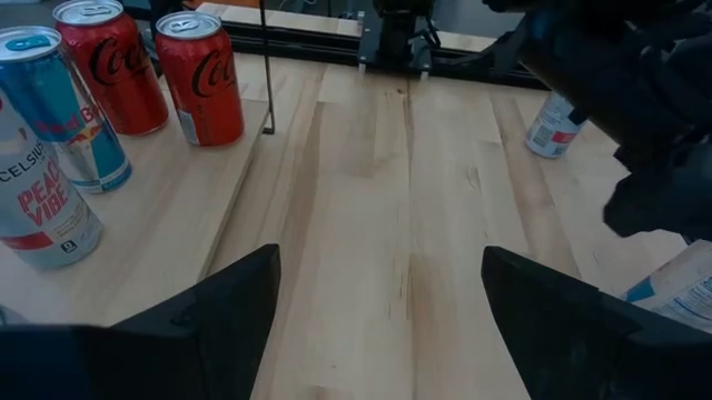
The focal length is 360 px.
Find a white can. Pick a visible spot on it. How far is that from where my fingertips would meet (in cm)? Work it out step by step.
Where the fingertips would meet: pixel (392, 266), depth ≈ 11.0 cm
White can: pixel (552, 132), depth ≈ 48.0 cm
Ahead = object depth - fingertip depth = 48.0 - 11.0 = 37.0 cm
Right of the fingertips ≈ 24.9 cm
Down from the fingertips ≈ -11.4 cm
Total distance = √(ahead² + right² + down²) = √(37.0² + 24.9² + (-11.4)²) = 46.0 cm
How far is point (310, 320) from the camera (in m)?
0.324
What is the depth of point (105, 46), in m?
0.317
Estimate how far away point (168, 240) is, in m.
0.314
